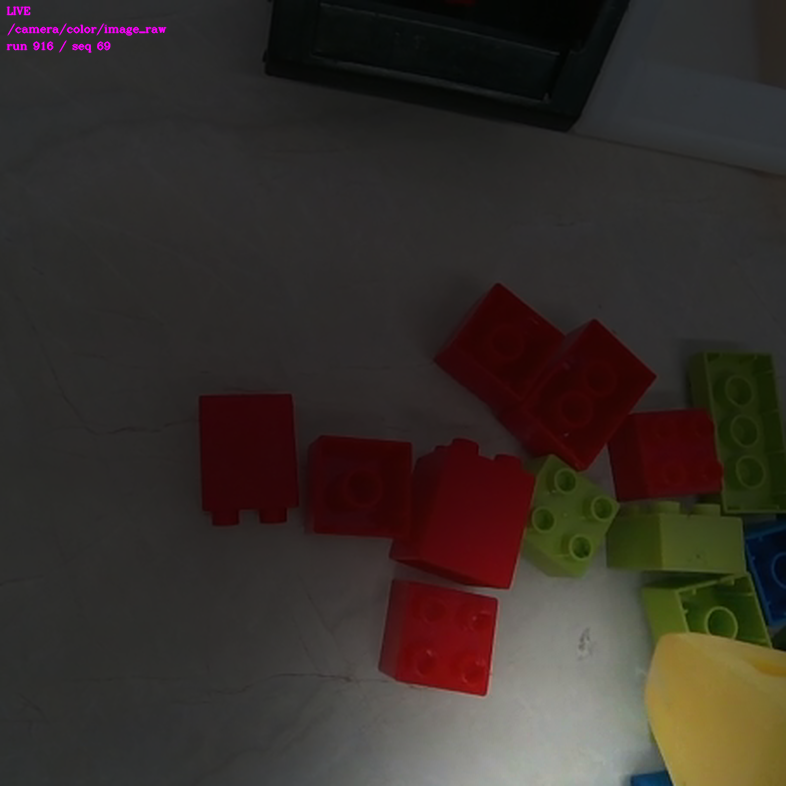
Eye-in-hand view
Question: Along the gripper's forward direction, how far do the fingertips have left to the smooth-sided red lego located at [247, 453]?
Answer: roughly 127 millimetres

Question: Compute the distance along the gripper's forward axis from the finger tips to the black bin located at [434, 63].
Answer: roughly 206 millimetres

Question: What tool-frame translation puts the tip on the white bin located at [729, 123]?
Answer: 164 millimetres to the right, then 61 millimetres up, then 214 millimetres forward

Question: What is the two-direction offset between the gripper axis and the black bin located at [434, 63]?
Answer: 47 millimetres to the right, then 80 millimetres up

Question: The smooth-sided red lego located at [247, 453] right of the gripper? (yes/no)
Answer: no

